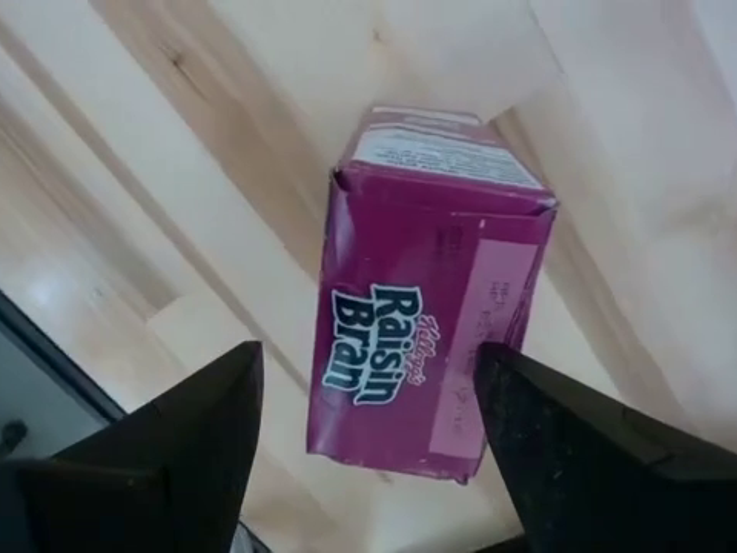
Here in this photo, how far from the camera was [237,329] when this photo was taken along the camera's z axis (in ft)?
0.838

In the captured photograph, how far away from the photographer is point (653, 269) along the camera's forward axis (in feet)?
0.745

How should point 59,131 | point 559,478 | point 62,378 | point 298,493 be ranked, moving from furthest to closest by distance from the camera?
point 298,493 → point 62,378 → point 59,131 → point 559,478

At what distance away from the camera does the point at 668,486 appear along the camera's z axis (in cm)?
5.8

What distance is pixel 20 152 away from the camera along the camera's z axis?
0.219m

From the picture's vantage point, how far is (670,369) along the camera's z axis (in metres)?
0.249

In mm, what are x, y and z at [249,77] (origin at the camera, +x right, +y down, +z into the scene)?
(-49, -82, 201)

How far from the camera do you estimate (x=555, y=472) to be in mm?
78

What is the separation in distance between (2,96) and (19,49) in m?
0.023

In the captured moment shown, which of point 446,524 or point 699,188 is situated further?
point 446,524

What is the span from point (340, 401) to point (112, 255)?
0.181 meters

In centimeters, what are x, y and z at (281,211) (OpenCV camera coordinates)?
(-4.0, -3.0, 22.6)

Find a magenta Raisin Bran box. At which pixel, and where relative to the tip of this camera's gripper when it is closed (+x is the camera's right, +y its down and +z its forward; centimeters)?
[421,307], offset (1.0, -1.2, -0.6)

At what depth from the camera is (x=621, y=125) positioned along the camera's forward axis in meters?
0.202

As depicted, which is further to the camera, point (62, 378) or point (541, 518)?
point (62, 378)

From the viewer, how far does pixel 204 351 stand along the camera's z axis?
0.263 m

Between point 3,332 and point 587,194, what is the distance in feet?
0.996

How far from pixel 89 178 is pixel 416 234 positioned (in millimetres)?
192
